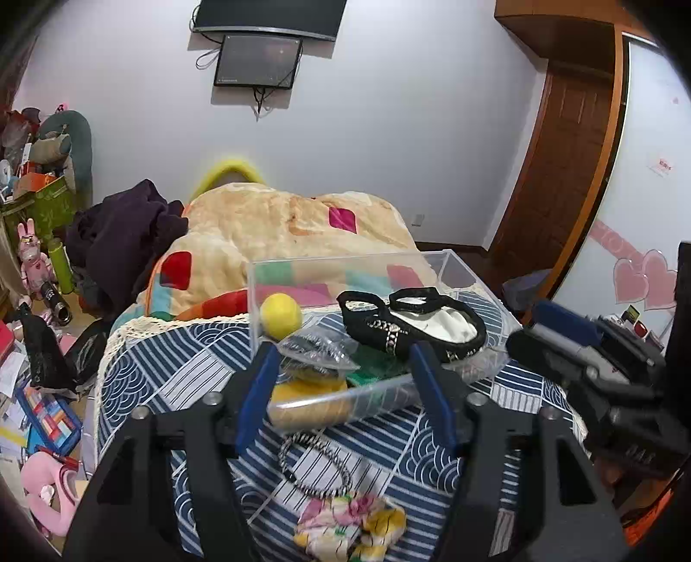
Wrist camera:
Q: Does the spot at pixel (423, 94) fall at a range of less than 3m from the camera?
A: yes
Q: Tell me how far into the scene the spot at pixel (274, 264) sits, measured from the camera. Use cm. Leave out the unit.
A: 26.6
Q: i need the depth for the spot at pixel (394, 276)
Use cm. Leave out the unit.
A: 32.9
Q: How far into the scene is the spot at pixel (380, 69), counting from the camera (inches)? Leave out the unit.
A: 44.6
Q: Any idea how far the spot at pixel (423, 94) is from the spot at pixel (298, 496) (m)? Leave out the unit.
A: 1.801
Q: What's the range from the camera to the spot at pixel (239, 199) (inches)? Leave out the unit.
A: 26.1
